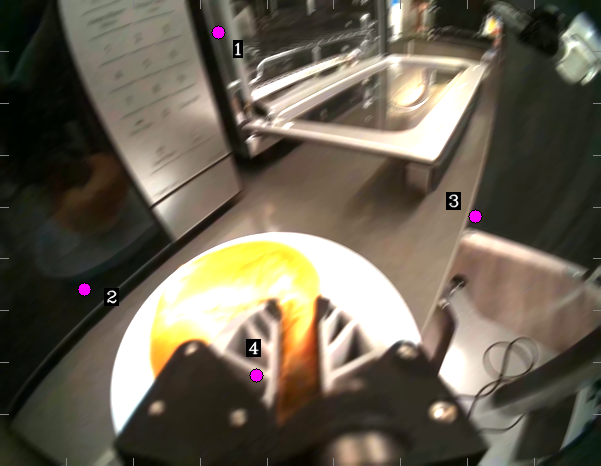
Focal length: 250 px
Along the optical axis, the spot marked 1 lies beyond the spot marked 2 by three centimetres.
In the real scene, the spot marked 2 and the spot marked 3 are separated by one hundred forty-seven centimetres, point to point.
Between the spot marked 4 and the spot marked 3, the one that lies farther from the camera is the spot marked 3.
